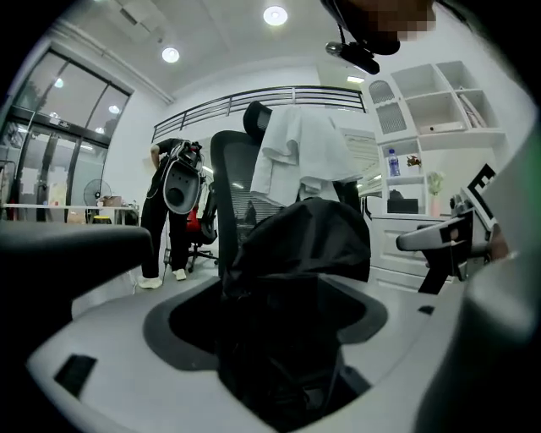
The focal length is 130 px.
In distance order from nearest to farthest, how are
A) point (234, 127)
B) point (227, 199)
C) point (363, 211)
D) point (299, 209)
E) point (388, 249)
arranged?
point (299, 209) → point (227, 199) → point (388, 249) → point (363, 211) → point (234, 127)

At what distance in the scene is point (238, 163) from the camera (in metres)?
0.319

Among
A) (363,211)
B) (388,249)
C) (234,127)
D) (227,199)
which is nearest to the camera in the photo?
(227,199)

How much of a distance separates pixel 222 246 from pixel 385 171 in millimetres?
1000

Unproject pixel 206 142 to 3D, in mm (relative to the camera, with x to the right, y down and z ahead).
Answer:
(-1482, -1666, 2469)

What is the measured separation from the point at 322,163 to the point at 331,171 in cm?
2.9

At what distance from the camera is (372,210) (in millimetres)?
1265

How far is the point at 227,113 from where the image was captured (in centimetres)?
234.4

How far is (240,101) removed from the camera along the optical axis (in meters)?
2.330

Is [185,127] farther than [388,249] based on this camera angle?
Yes

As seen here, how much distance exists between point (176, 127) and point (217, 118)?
4.977 feet

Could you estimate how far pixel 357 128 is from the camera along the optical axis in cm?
184.3

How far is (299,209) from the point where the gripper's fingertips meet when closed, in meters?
0.108

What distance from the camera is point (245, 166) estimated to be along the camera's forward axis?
0.322 metres

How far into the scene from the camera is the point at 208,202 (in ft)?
4.674

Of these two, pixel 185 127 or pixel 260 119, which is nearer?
pixel 260 119

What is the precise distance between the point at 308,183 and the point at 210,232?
1461 mm

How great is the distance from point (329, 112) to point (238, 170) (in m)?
2.695

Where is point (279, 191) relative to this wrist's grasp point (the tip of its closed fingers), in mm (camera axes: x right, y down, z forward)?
(9, -110, 181)

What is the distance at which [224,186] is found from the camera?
11.26 inches

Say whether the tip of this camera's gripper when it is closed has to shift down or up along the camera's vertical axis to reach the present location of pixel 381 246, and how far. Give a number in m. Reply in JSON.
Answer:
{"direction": "down", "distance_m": 0.075}

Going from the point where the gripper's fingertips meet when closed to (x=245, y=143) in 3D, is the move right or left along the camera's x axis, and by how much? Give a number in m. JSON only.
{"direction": "left", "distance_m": 0.087}

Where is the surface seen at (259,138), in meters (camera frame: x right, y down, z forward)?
(-0.040, -0.236, 0.351)

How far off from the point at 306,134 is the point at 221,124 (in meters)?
2.799

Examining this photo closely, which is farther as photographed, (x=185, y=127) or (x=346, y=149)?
(x=185, y=127)

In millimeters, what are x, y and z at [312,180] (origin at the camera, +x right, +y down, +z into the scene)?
(92, -81, 279)

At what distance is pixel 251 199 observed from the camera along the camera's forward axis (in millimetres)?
297
